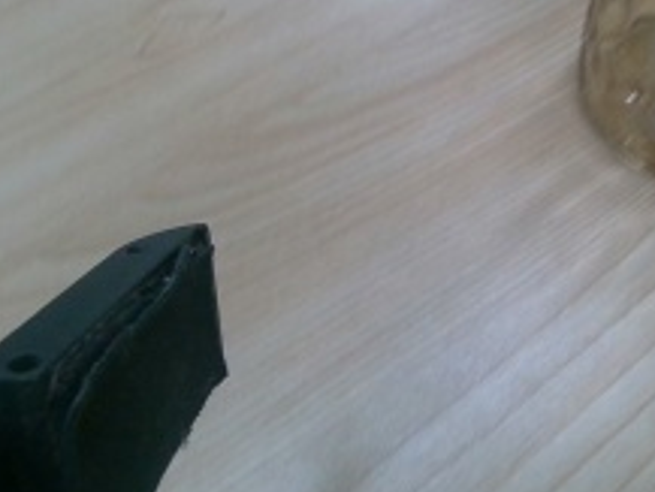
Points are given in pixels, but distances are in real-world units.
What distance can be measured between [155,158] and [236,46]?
0.05 metres

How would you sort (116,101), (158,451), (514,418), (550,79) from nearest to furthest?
(158,451) → (514,418) → (550,79) → (116,101)

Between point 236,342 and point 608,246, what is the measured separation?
103 millimetres

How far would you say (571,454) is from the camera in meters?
0.15

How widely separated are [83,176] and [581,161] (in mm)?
149

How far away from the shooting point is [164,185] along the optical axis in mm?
203

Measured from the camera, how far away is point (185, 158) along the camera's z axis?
0.21 metres

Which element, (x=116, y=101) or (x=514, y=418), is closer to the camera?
(x=514, y=418)

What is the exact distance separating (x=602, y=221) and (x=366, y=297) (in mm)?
69

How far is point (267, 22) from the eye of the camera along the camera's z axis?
0.743 ft

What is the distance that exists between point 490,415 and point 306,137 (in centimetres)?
9.9

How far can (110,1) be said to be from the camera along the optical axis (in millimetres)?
241

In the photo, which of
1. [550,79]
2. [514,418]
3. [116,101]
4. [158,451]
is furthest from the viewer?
[116,101]

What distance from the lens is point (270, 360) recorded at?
0.569ft

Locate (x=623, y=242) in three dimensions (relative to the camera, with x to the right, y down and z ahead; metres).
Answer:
(0.082, -0.001, 0.171)

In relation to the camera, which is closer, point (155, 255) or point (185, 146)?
point (155, 255)

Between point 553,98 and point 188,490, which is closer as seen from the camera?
point 188,490

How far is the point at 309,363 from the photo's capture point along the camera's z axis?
0.562 ft

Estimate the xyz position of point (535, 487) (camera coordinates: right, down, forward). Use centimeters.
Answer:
(4.8, 5.6, 14.9)

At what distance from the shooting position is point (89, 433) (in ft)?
0.23

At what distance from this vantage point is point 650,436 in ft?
0.49

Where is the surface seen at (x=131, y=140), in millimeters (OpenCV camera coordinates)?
(-59, -33, 213)

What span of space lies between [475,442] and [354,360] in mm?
36
